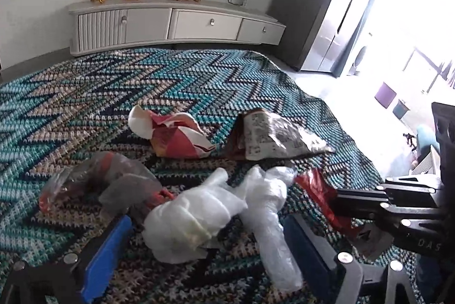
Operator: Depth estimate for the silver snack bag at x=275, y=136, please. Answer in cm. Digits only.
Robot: 16.1
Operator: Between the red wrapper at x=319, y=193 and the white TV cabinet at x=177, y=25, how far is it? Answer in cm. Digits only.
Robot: 139.2
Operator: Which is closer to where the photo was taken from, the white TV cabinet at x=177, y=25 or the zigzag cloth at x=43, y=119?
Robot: zigzag cloth
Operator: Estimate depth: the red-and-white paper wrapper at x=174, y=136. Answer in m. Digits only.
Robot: 0.143
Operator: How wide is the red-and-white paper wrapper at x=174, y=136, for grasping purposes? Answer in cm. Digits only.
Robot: 3.4
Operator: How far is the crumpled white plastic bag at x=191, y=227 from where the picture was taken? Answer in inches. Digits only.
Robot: 3.8
